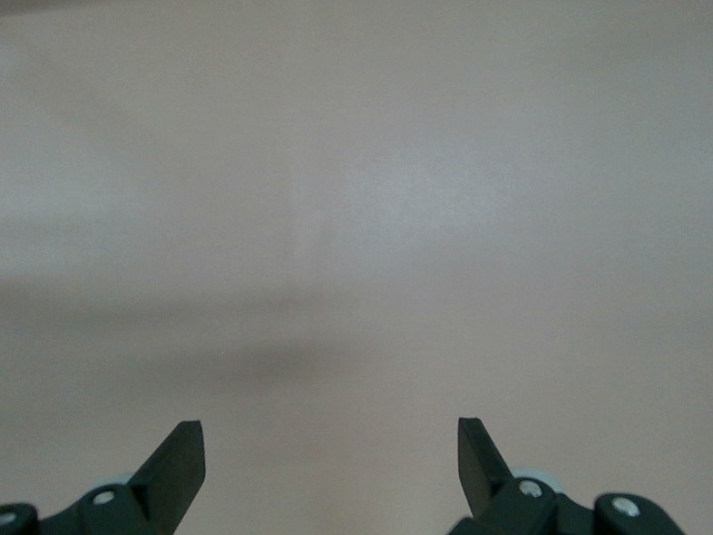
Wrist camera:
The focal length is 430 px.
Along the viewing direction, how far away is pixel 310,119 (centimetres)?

Somewhere near 60.0 centimetres.

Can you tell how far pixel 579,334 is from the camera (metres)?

0.624 metres.

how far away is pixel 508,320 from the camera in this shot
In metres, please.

That's 0.622 metres.

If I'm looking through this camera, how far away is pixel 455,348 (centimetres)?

I'd say 62.5 centimetres.

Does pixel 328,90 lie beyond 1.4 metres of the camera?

no

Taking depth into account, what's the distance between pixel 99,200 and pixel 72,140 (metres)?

Roughly 0.089 metres in a straight line.

